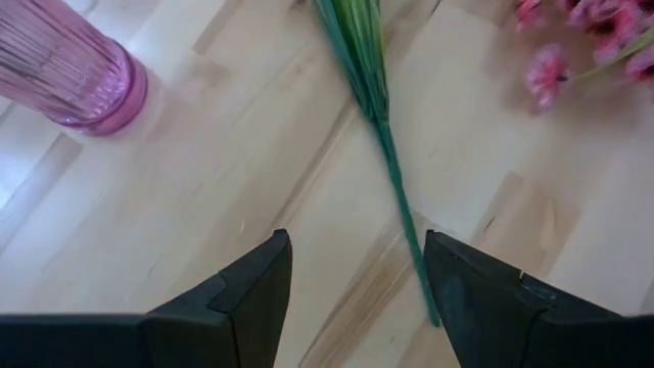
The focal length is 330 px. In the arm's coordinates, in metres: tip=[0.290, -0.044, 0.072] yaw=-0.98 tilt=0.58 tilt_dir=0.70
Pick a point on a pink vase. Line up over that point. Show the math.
Pink vase: pixel (72, 76)
Where the gripper would land: (358, 252)
Gap right in the picture ≈ -0.152 m
Gap up in the picture ≈ 0.093 m
Picture right, in the arm's axes = (cos(yaw), sin(yaw)) = (cos(-0.98), sin(-0.98)) = (0.557, -0.830)
Picture up, in the arm's axes = (-sin(yaw), cos(yaw)) = (0.830, 0.557)
Move = gap right × picture right + gap up × picture up = -0.152 × (0.557, -0.830) + 0.093 × (0.830, 0.557) = (-0.007, 0.178) m
New position = tip + move = (0.290, -0.044) + (-0.007, 0.178) = (0.283, 0.134) m
Length of the move = √((-0.007)² + 0.178²) = 0.178 m
Already lined up (within 0.02 m)? 0.178 ≥ 0.02, so no
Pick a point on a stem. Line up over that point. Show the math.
Stem: pixel (382, 126)
Where the gripper would land: (358, 252)
Gap right in the picture ≈ 0.016 m
Gap up in the picture ≈ 0.071 m
Picture right, in the arm's axes = (cos(yaw), sin(yaw)) = (cos(-0.98), sin(-0.98)) = (0.557, -0.830)
Picture up, in the arm's axes = (-sin(yaw), cos(yaw)) = (0.830, 0.557)
Move = gap right × picture right + gap up × picture up = 0.016 × (0.557, -0.830) + 0.071 × (0.830, 0.557) = (0.068, 0.026) m
New position = tip + move = (0.290, -0.044) + (0.068, 0.026) = (0.358, -0.018) m
Length of the move = √(0.068² + 0.026²) = 0.073 m
Already lined up (within 0.02 m)? 0.073 ≥ 0.02, so no
